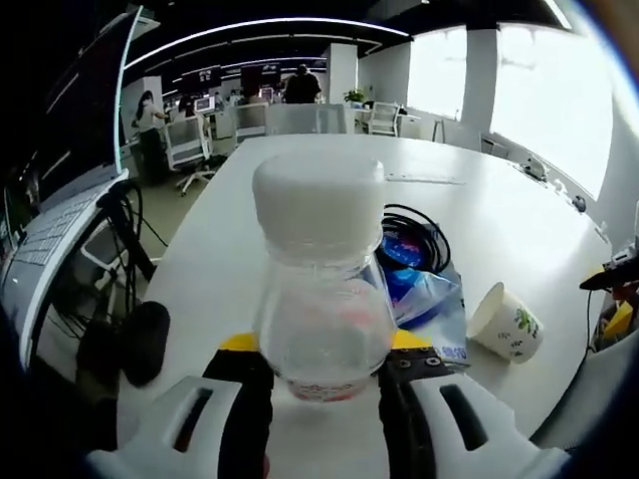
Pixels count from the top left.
Find which of pixel (444, 284) and pixel (483, 295) lies farther from the camera.
=> Pixel (483, 295) lies farther out.
Is pixel (254, 293) farther from the camera than pixel (460, 115), or is it the other way around?
=> It's pixel (460, 115).
What's the distance from my viewpoint to pixel (218, 203)?
=> About 39.8 centimetres.
Tell me how far into the scene pixel (474, 360) sits, measured from the camera.
=> Close to 14.9 centimetres.
How far does the camera sit from pixel (330, 382)?
=> Roughly 6.7 centimetres from the viewpoint.
